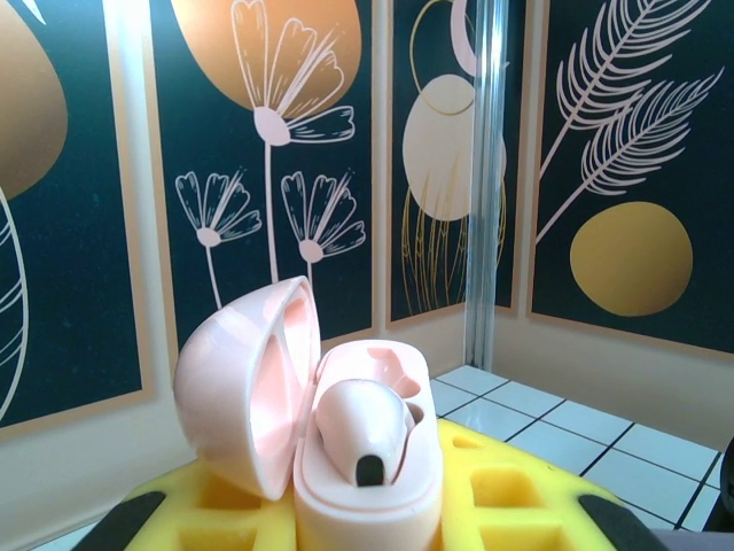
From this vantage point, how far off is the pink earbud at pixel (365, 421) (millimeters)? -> Roughly 64 millimeters
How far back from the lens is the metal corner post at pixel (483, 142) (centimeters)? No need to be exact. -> Roughly 84 centimeters
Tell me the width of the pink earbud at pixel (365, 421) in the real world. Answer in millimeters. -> Roughly 15 millimeters
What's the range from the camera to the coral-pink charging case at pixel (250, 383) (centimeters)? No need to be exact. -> Roughly 6 centimeters
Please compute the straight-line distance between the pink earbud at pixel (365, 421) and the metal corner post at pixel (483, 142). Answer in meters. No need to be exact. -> Roughly 0.85 meters
